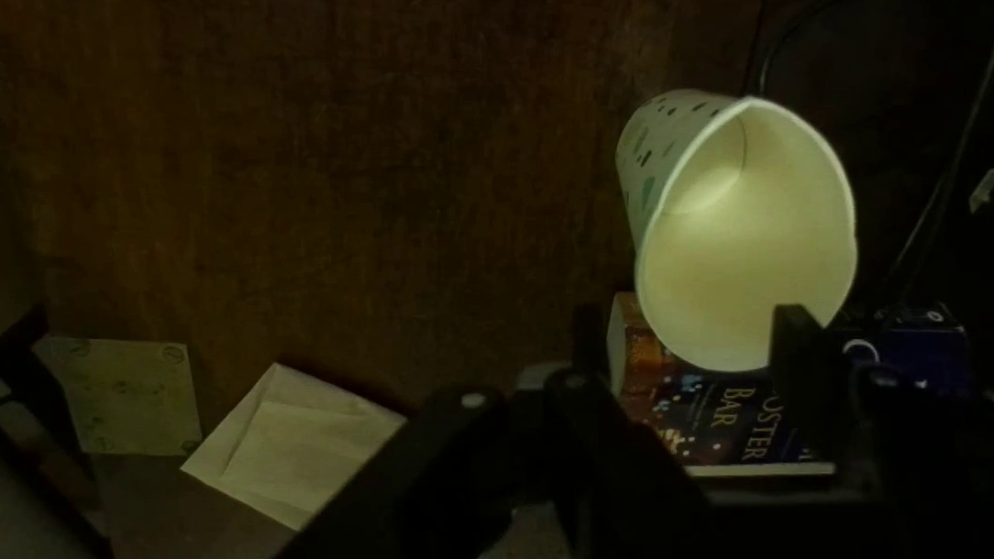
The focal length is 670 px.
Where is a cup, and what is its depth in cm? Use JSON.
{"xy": [737, 196], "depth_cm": 31.5}
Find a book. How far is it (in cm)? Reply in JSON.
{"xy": [712, 411], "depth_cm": 35.4}
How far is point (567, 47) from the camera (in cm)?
29.6
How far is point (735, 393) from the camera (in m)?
0.347
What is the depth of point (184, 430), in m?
0.379
